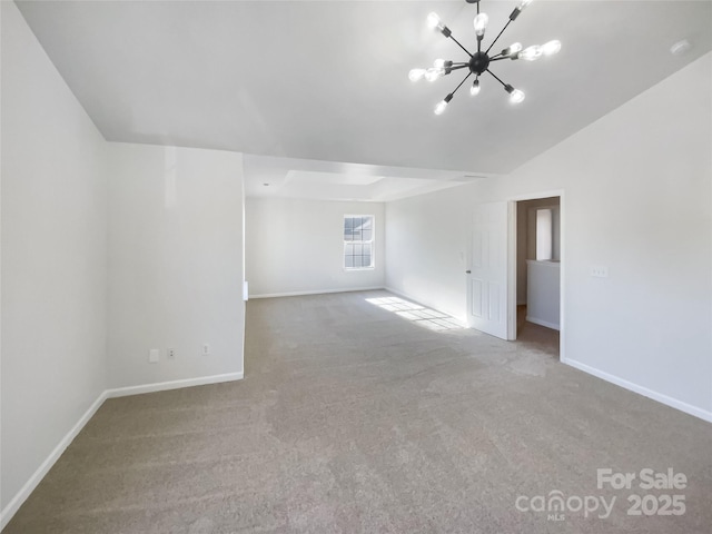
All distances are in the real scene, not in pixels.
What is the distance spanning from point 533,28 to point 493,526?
308 cm

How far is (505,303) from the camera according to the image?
14.7ft

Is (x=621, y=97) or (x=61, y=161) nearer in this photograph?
(x=61, y=161)

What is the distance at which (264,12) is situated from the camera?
6.17 ft

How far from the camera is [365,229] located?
28.9 feet

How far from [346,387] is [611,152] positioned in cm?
359

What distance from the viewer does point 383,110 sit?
9.28 ft

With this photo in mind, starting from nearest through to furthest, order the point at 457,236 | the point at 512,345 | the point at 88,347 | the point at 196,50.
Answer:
the point at 196,50, the point at 88,347, the point at 512,345, the point at 457,236

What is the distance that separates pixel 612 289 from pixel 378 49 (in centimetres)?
322

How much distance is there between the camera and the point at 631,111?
2936 millimetres

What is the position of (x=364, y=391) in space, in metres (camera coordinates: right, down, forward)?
(0.08, 1.23, 3.03)

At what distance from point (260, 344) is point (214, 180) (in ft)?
7.72

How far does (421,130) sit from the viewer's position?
3.18 m

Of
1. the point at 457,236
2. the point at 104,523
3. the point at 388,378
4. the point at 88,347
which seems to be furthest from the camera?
the point at 457,236

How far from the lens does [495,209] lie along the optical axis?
461 centimetres

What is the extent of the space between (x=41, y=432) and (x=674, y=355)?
4861mm

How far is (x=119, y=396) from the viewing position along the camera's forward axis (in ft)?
9.61

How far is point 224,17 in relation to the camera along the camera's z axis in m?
1.89

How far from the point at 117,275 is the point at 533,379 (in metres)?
4.29

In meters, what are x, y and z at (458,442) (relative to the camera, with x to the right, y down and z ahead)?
(0.76, 1.29, 2.26)

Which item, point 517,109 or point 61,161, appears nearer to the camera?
point 61,161

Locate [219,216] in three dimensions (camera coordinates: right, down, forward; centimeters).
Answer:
(-140, -52, 316)

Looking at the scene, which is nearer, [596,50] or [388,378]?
[596,50]
